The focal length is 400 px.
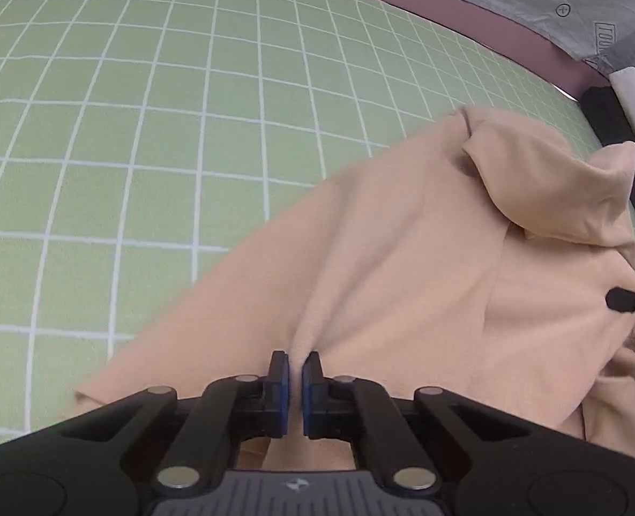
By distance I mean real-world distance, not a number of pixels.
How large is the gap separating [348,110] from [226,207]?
132mm

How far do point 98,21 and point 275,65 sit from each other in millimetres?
146

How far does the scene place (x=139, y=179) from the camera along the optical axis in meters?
0.194

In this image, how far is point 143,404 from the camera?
0.080 meters

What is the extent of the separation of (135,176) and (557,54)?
2.160 feet

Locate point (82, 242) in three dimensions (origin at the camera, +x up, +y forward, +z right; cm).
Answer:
(0.8, 16.8, -11.2)

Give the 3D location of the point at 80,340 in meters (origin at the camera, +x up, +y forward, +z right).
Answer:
(-0.036, 0.150, -0.103)

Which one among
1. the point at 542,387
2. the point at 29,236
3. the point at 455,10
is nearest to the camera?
the point at 29,236

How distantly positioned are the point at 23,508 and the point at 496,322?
0.214m

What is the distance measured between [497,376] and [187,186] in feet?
0.628

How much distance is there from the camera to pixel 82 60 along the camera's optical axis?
0.213 m

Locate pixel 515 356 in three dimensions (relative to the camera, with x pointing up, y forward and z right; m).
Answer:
(-0.053, 0.194, 0.108)

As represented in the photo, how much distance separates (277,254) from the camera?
0.186 m

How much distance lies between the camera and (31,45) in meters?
0.202

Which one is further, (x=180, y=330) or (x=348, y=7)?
(x=348, y=7)

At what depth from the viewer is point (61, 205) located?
171 mm

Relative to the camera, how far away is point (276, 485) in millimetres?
57

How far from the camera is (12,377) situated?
0.129 metres

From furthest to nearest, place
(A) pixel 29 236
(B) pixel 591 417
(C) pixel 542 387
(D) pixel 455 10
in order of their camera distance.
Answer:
(D) pixel 455 10, (B) pixel 591 417, (C) pixel 542 387, (A) pixel 29 236

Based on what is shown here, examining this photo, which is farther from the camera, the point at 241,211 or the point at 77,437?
the point at 241,211

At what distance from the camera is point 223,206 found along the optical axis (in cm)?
20.7

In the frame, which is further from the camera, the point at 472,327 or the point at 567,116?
the point at 567,116

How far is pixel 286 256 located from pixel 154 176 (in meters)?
0.085
